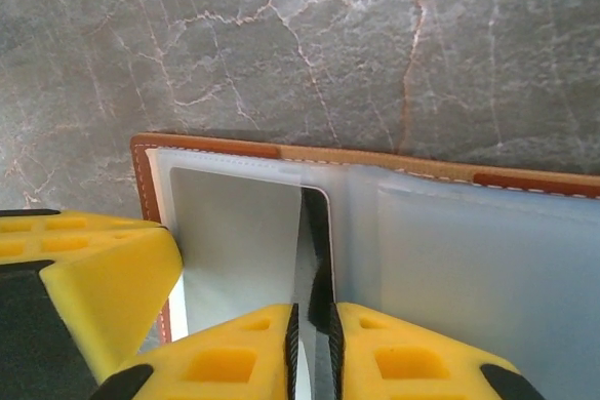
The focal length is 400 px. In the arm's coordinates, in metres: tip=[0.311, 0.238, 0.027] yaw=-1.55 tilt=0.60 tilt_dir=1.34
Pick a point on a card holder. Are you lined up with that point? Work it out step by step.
Card holder: pixel (212, 148)
Where the gripper would land, going straight down: (325, 311)
Gap right in the picture ≈ -0.037 m
Gap up in the picture ≈ 0.035 m
Picture right, in the arm's axes = (cos(yaw), sin(yaw)) = (cos(-1.55), sin(-1.55)) = (0.021, -1.000)
Picture up, in the arm's axes = (-sin(yaw), cos(yaw)) = (1.000, 0.021)
Move = gap right × picture right + gap up × picture up = -0.037 × (0.021, -1.000) + 0.035 × (1.000, 0.021) = (0.034, 0.038) m
Goal = tip + move = (0.311, 0.238) + (0.034, 0.038) = (0.345, 0.276) m
Length of the move = √(0.034² + 0.038²) = 0.051 m
Lined up (within 0.02 m)? 0.051 ≥ 0.02, so no
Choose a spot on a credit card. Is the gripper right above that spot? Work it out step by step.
Credit card: pixel (330, 231)
Where the gripper would land, going straight down: (325, 311)
Gap right in the picture ≈ 0.000 m
Gap up in the picture ≈ 0.021 m
Picture right, in the arm's axes = (cos(yaw), sin(yaw)) = (cos(-1.55), sin(-1.55)) = (0.021, -1.000)
Picture up, in the arm's axes = (-sin(yaw), cos(yaw)) = (1.000, 0.021)
Move = gap right × picture right + gap up × picture up = 0.000 × (0.021, -1.000) + 0.021 × (1.000, 0.021) = (0.021, 0.000) m
Goal = tip + move = (0.311, 0.238) + (0.021, 0.000) = (0.332, 0.238) m
Length of the move = √(0.021² + 0.000²) = 0.021 m
Lined up (within 0.02 m)? 0.021 ≥ 0.02, so no
